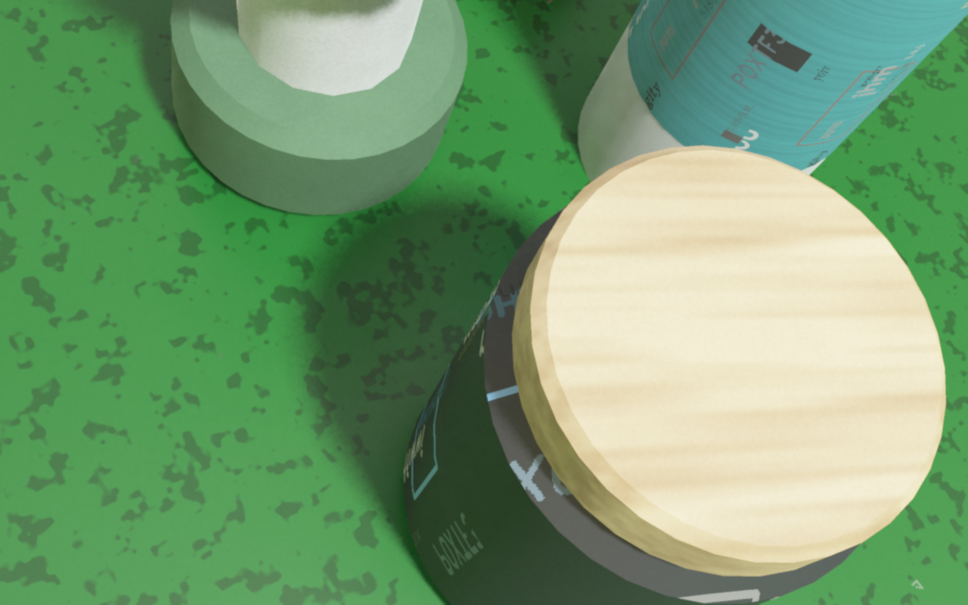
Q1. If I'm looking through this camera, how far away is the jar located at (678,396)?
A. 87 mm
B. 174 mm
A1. B

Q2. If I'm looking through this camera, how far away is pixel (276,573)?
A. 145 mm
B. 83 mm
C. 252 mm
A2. C

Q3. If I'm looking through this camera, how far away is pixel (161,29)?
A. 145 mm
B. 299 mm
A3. B

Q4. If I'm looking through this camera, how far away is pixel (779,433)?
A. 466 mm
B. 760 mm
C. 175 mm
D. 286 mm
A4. C

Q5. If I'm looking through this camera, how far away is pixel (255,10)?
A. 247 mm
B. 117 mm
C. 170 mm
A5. A

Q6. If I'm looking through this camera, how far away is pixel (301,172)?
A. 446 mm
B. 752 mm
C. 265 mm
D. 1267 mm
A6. C

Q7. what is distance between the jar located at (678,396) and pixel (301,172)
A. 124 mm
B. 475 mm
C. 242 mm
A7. A

